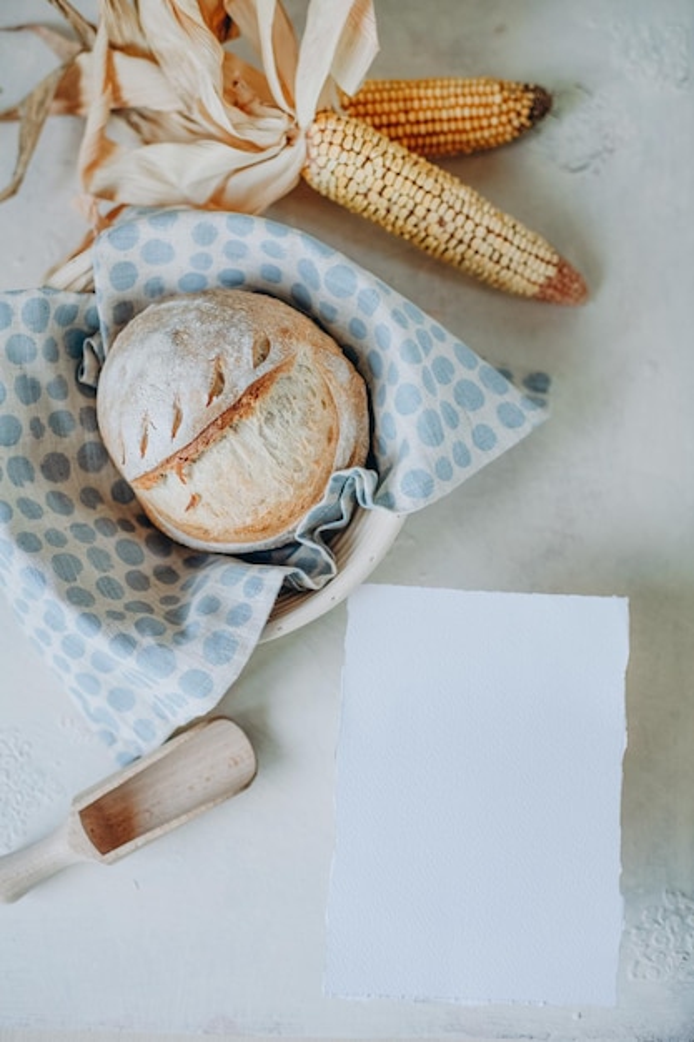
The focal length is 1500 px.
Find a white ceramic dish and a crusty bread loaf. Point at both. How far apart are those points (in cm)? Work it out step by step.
White ceramic dish: at (348, 576), depth ≈ 73.3 cm
Crusty bread loaf: at (230, 416), depth ≈ 70.6 cm
Gap across the image ≈ 9.4 cm
Depth gap = 73.3 − 70.6 = 2.7 cm
Total distance = √(gap across the image² + depth gap²) = √(9.4² + 2.7²) = 9.8 cm
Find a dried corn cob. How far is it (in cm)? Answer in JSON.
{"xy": [431, 208], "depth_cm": 78.1}
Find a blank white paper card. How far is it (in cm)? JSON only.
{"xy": [478, 798], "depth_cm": 80.4}
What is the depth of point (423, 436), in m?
0.73
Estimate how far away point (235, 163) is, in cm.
76.8
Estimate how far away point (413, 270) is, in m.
0.84
